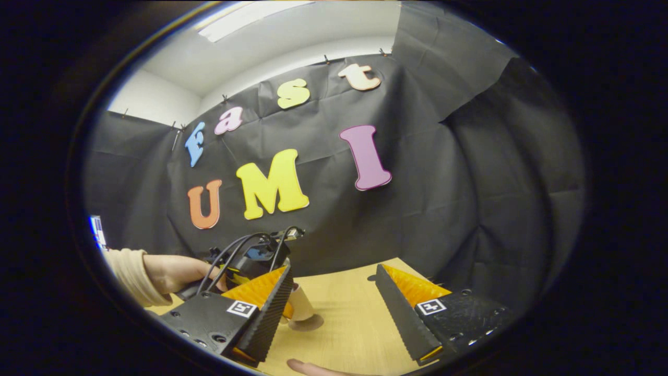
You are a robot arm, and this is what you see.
Prompt: So which is further, pixel (x=279, y=138) or pixel (x=219, y=85)?
Response: Pixel (x=219, y=85)

Prompt: What's the additional depth of pixel (x=199, y=211) compared with pixel (x=437, y=203)?
Response: Around 19.8 cm

Prompt: How far away does pixel (x=317, y=120) sit from the point where this was shot?
Response: Around 76.5 cm

Prompt: Looking at this photo, what's the depth of pixel (x=351, y=133)?
Response: Around 67.3 cm

Prompt: Please report the distance between the lens and pixel (x=218, y=205).
Response: Around 75.0 cm

